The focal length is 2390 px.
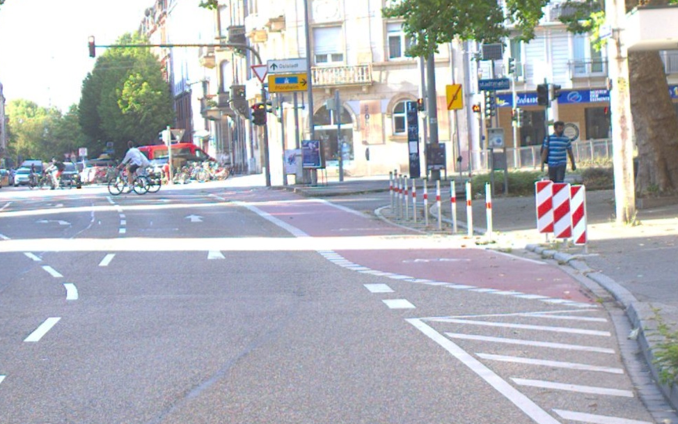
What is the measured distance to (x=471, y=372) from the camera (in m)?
16.6

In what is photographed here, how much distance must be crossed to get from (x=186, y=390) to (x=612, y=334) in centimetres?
526

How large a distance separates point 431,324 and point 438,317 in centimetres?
123

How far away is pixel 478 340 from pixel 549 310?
3.55 m

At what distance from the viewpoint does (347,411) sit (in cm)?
1414

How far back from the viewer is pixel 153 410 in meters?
14.5

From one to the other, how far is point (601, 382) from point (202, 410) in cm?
294

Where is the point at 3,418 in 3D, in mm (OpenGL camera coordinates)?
(-1965, -1200, -13944)

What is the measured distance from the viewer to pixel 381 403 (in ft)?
47.9

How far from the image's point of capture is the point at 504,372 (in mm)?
16504

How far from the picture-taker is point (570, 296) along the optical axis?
974 inches

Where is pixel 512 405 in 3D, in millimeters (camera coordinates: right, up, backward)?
(1047, -1159, -14439)

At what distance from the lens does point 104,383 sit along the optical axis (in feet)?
52.4

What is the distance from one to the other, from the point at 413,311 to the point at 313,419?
29.6 feet

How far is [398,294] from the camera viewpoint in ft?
84.9

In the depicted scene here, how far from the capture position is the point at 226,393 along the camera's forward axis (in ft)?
50.4

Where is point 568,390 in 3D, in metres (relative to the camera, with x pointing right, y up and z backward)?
(1.46, -1.13, -15.26)

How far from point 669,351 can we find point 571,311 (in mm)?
5482
